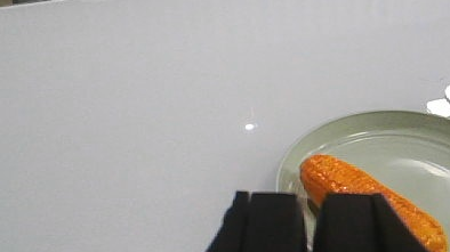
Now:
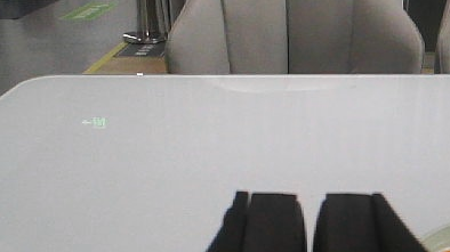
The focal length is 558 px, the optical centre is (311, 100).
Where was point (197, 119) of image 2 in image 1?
[59, 55]
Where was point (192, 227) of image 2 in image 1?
[81, 173]
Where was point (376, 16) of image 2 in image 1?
out of view
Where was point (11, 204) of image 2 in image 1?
out of view
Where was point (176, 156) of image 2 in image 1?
[47, 101]
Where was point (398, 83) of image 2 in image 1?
out of view
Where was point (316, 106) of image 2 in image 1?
[181, 21]
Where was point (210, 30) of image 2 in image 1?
out of view
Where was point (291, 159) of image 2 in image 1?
[165, 84]
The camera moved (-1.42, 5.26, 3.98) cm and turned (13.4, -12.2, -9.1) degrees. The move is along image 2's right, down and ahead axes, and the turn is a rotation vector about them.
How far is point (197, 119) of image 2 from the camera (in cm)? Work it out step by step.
Same point in image 1: (59, 55)
Lens distortion: small
Without the rotation = (59, 55) rotated by (-13.4, 12.2, 9.1) degrees = (190, 157)
Shift in y = 157 - 119 = 38 px
Pixels from centre = 157 - 100 = 57 px
Depth = (focal length · move down - pixels from centre · move ahead) / shift = (558 · 5.26 - 57 · 3.98) / 38 = (2935.08 - 226.86) / 38 = 2708.22 / 38 = 71.3 cm
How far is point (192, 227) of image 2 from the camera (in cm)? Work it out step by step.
Same point in image 1: (81, 173)
Lens distortion: small
Without the rotation = (81, 173) rotated by (-13.4, 12.2, 9.1) degrees = (184, 274)
Shift in y = 274 - 227 = 47 px
Pixels from centre = 274 - 100 = 174 px
Depth = (focal length · move down - pixels from centre · move ahead) / shift = (558 · 5.26 - 174 · 3.98) / 47 = (2935.08 - 692.52) / 47 = 2242.56 / 47 = 47.7 cm
